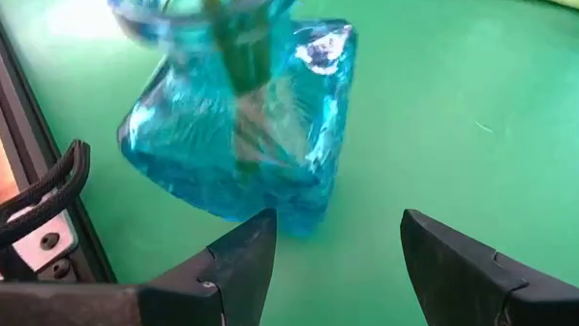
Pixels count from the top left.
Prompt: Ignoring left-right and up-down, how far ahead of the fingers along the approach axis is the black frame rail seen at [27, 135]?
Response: 10.9 cm in the pointing direction.

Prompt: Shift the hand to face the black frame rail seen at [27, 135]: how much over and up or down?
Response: Move the gripper 19.6 cm left and 0.4 cm up.

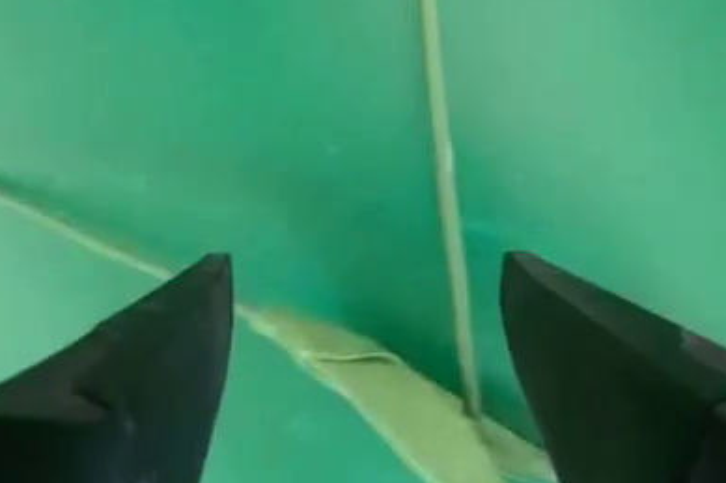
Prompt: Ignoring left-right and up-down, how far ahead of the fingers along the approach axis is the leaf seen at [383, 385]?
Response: 4.3 cm in the pointing direction.

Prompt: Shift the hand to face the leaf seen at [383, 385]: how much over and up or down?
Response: Move the gripper 0.9 cm right and 6.0 cm down.

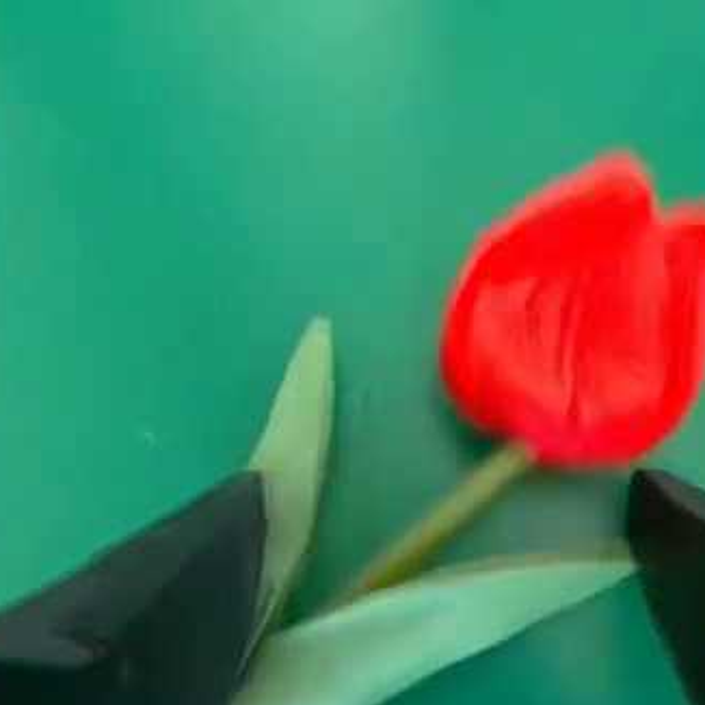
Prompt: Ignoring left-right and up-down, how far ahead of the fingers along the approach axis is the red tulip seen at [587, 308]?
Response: 1.2 cm in the pointing direction.

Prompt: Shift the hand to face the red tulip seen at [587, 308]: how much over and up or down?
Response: Move the gripper 2.1 cm right and 2.8 cm up.

